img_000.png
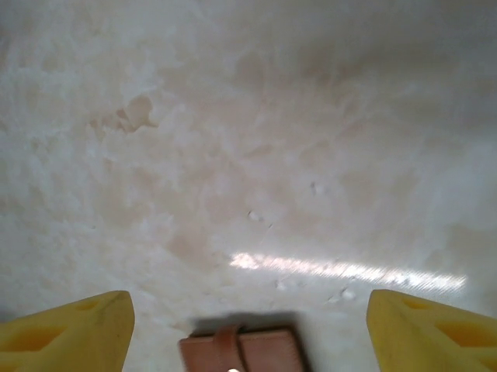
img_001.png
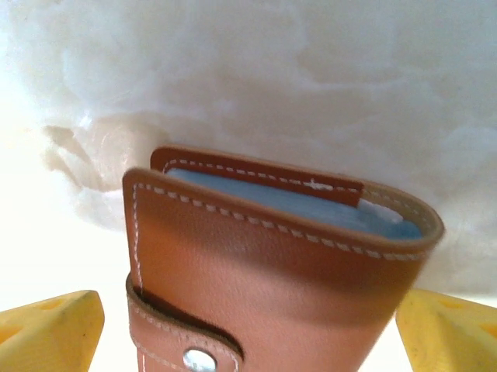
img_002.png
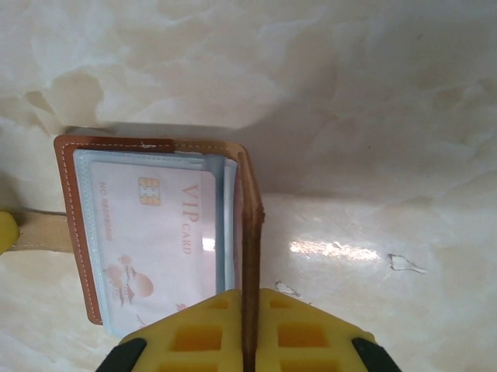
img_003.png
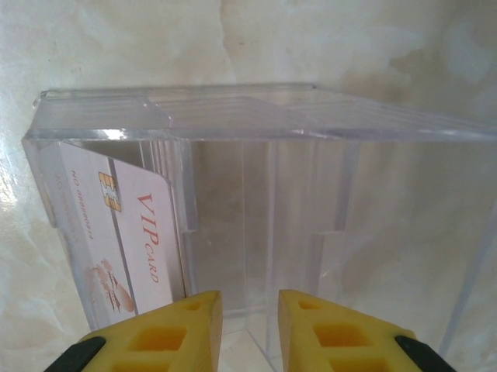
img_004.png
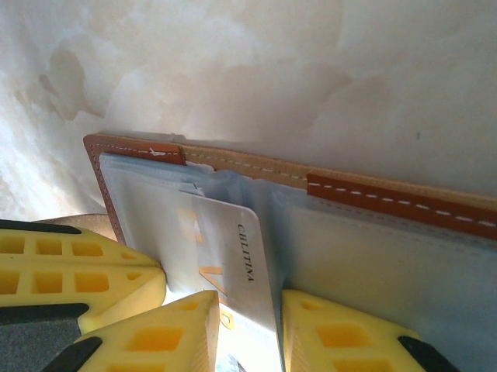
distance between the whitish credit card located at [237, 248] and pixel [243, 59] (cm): 5
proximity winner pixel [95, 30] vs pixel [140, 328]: pixel [140, 328]
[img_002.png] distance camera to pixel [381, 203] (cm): 12
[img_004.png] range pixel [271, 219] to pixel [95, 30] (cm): 8
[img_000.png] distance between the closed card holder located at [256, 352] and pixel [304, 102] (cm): 18
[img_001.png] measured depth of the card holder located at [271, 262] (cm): 7
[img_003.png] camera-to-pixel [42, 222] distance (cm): 12
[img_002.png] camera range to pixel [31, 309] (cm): 18
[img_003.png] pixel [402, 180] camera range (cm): 13
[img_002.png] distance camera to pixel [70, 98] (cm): 13
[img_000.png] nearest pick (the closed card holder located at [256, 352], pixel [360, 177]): pixel [360, 177]
